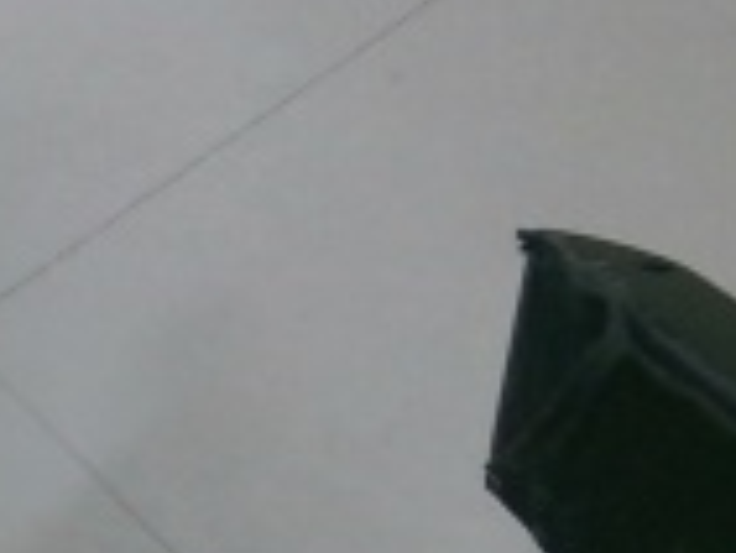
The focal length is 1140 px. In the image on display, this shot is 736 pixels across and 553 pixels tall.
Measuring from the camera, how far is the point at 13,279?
166mm

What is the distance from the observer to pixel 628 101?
226 millimetres

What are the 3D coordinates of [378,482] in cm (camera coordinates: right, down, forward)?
(0.1, 2.9, 16.3)

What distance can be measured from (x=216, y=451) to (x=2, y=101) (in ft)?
0.238

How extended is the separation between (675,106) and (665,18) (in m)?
0.024

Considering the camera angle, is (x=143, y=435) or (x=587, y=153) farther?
(x=587, y=153)

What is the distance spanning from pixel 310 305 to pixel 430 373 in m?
0.021

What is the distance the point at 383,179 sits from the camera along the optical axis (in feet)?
0.650

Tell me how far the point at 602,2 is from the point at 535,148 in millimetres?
45

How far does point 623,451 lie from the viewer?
9.6 cm

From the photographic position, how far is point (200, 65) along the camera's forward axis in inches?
7.99

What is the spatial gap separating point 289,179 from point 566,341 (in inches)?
3.78

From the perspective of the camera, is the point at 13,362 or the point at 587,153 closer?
the point at 13,362

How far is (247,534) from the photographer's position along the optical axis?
0.152 meters

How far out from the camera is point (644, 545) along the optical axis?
0.307 feet

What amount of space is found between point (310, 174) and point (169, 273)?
0.108ft

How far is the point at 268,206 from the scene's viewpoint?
0.188 metres

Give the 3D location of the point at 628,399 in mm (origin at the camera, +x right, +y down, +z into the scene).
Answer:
(20, 10, 95)

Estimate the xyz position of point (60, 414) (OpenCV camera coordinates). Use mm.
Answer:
(-43, 19, 154)

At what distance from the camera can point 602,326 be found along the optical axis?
9.9cm
